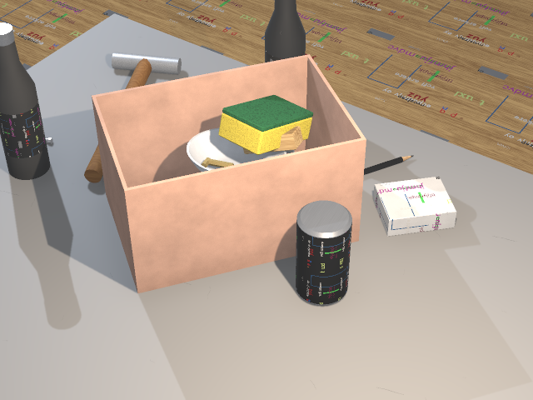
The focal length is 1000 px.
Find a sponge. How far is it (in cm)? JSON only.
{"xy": [263, 122], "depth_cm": 126.0}
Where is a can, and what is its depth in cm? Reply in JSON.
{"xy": [323, 252], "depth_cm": 118.3}
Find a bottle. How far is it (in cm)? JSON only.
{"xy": [20, 114], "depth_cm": 136.1}
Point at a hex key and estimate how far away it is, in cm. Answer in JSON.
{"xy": [216, 163], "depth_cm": 129.3}
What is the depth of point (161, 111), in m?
1.342
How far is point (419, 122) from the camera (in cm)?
275.8
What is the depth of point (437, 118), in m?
2.772
